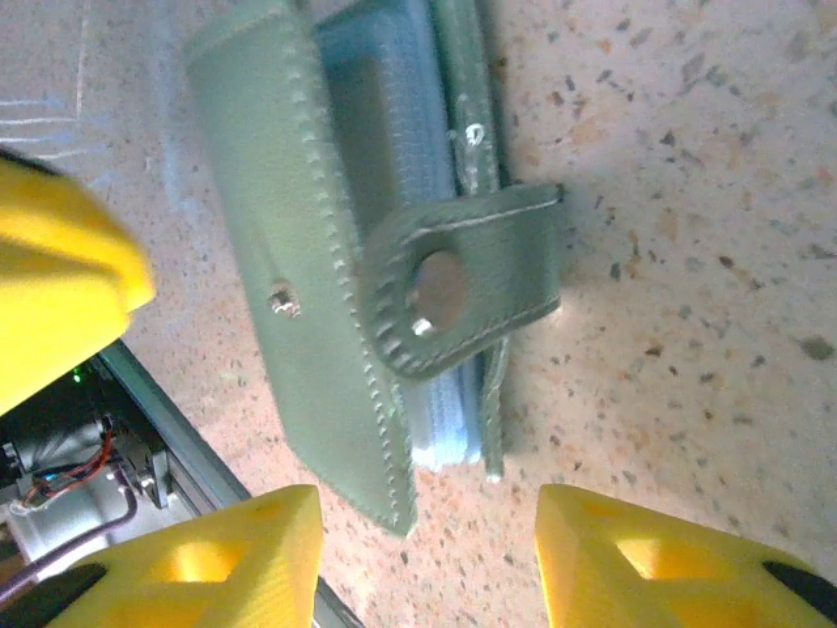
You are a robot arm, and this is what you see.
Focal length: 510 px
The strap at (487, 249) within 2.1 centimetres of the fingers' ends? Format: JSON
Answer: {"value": false}
